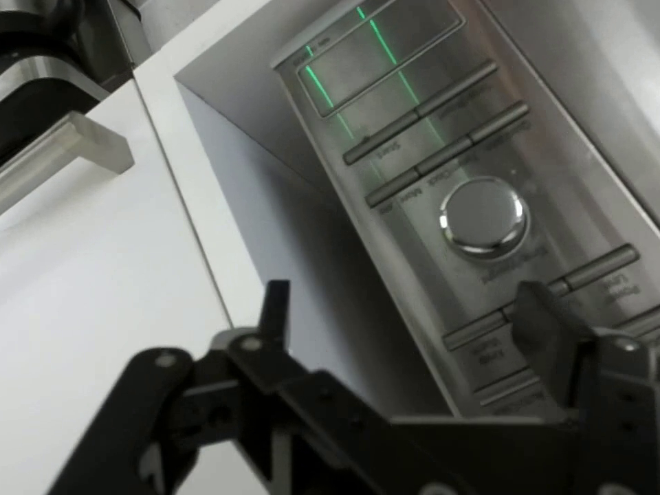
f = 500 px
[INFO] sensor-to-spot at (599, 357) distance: 11.9 centimetres
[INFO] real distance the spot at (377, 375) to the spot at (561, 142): 14.3 centimetres
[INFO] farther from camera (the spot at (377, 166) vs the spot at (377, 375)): the spot at (377, 375)
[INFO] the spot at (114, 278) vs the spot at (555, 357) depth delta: 8.6 centimetres
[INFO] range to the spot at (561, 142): 18.5 centimetres
